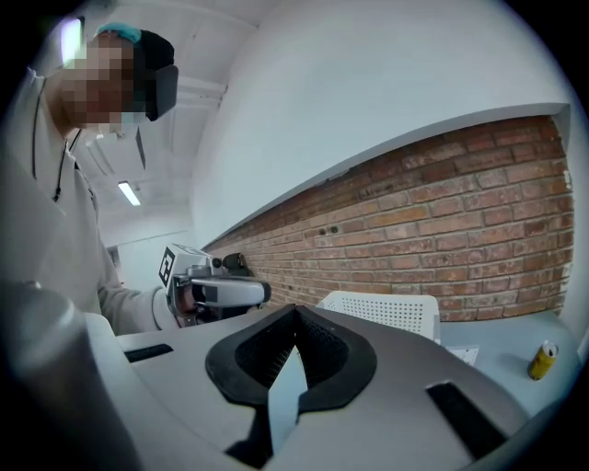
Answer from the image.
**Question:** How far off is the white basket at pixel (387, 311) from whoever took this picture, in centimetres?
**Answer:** 37.7

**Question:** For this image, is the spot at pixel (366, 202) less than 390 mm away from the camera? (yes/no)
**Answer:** No.

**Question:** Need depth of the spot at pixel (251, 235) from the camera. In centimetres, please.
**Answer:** 129.1

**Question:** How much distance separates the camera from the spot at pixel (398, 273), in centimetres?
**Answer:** 47.4

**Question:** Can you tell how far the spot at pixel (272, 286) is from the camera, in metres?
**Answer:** 1.196

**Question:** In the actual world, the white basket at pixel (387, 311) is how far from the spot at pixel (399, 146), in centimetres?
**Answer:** 54.5

